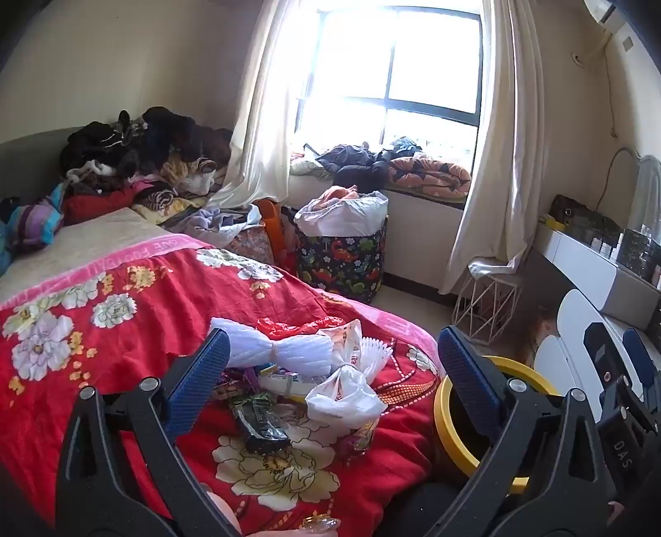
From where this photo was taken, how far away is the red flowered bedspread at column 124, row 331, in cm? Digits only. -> 31.5
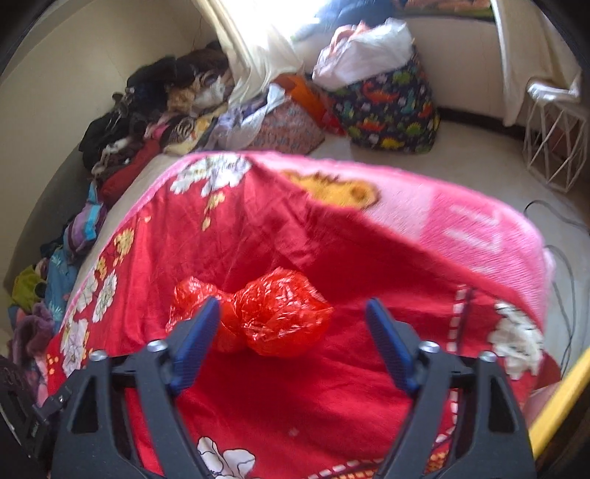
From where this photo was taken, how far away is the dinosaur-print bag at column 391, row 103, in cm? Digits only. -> 73.0
